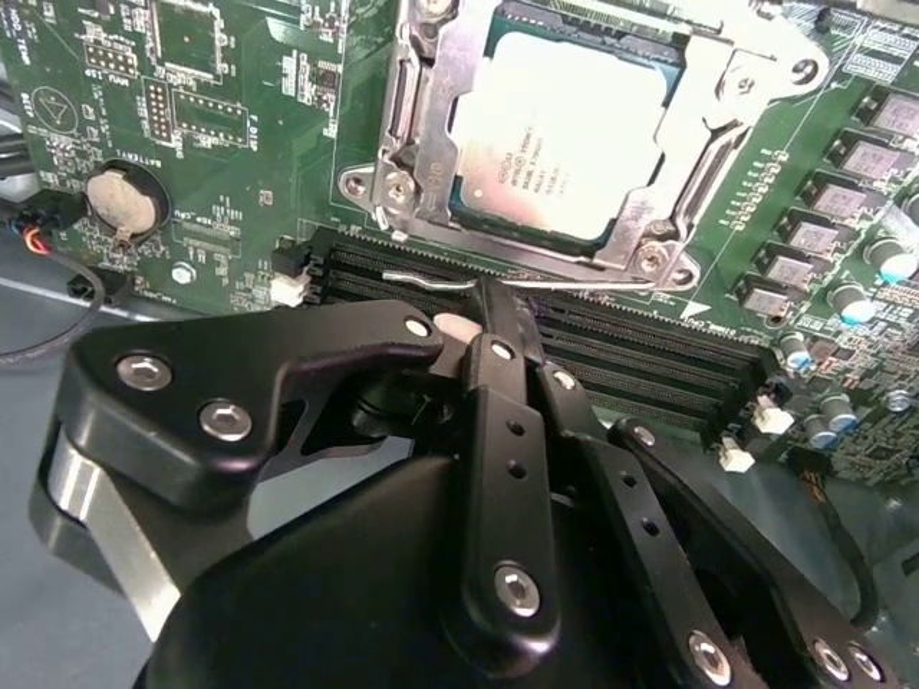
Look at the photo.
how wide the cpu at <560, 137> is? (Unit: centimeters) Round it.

roughly 5 cm

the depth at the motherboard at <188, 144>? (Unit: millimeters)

roughly 156 mm

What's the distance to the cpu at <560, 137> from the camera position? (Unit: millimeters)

roughly 133 mm

